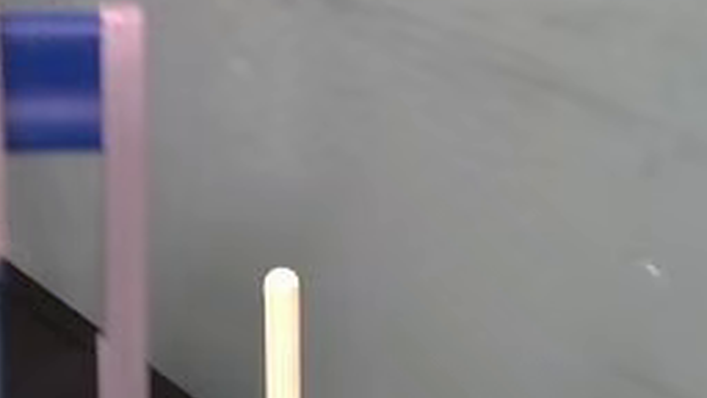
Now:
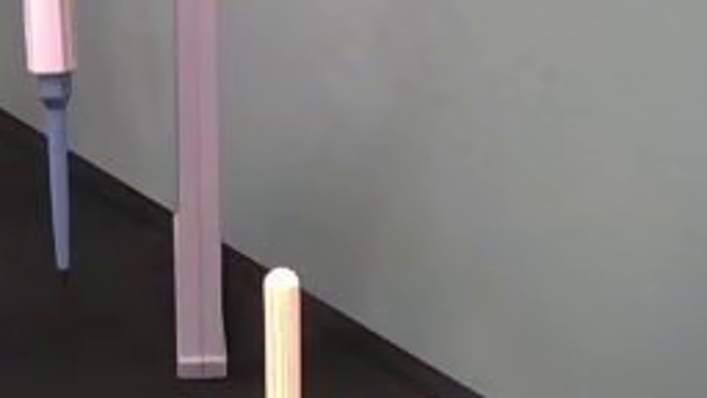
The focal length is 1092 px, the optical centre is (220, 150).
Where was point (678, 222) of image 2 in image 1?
[578, 330]
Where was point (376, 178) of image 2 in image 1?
[295, 258]
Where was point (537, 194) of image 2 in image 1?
[448, 291]
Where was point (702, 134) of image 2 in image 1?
[603, 253]
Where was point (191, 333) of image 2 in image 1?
out of view
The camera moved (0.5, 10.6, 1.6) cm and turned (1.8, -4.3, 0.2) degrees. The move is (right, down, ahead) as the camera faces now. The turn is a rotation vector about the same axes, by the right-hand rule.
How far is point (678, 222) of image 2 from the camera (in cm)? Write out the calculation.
Same point in image 1: (578, 330)
Lens distortion: small
Without the rotation = (578, 330) rotated by (-1.8, 4.3, -0.2) degrees = (674, 370)
Shift in y = 370 - 222 = 148 px
Pixels from centre = 370 - 150 = 220 px
Depth = (focal length × move down - pixels from centre × move ahead) / shift = (1092 × 10.6 - 220 × 1.6) / 148 = (11575.2 - 352) / 148 = 11223.2 / 148 = 75.8 cm
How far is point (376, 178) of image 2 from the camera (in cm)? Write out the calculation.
Same point in image 1: (295, 258)
Lens distortion: small
Without the rotation = (295, 258) rotated by (-1.8, 4.3, -0.2) degrees = (379, 293)
Shift in y = 293 - 178 = 115 px
Pixels from centre = 293 - 150 = 143 px
Depth = (focal length × move down - pixels from centre × move ahead) / shift = (1092 × 10.6 - 143 × 1.6) / 115 = (11575.2 - 228.8) / 115 = 11346.4 / 115 = 98.7 cm
